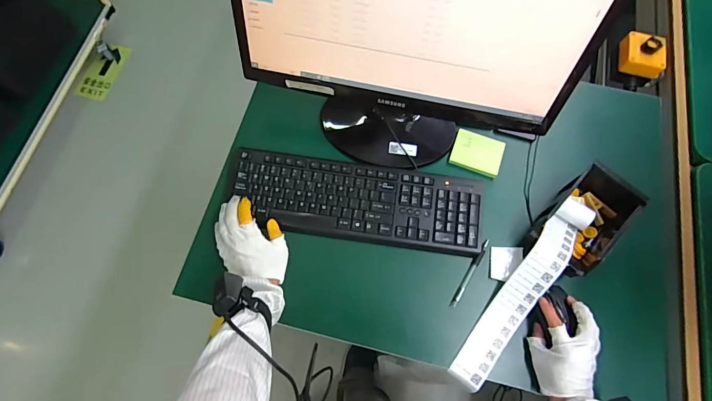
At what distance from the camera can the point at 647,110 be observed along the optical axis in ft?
2.089

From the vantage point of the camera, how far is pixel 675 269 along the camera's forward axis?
542 mm

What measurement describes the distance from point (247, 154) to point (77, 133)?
123.8cm

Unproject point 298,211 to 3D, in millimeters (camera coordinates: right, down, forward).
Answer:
(-94, 17, 609)

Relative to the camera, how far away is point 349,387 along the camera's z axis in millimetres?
989

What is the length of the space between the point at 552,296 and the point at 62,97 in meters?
1.722

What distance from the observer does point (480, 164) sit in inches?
25.34

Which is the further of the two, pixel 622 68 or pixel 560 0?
pixel 622 68

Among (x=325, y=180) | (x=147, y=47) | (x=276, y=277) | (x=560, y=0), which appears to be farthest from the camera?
(x=147, y=47)

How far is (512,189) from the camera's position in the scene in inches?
24.85

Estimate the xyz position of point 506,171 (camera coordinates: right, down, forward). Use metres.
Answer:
(0.257, -0.049, 0.639)

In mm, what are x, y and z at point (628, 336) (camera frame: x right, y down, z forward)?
(427, 214, 587)

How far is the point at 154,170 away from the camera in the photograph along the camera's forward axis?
1340mm

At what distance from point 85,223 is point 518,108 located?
1701 mm

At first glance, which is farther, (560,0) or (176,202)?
(176,202)

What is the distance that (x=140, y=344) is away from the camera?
50.60 inches

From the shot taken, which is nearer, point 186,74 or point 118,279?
point 118,279

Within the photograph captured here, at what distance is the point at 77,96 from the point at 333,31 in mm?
1398

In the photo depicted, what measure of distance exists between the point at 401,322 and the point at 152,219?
110.5 centimetres

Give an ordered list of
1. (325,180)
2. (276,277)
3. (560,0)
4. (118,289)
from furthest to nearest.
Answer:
(118,289), (325,180), (276,277), (560,0)

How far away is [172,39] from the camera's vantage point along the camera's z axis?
179.2cm

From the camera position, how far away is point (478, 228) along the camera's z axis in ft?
1.980

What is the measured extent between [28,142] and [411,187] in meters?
1.482
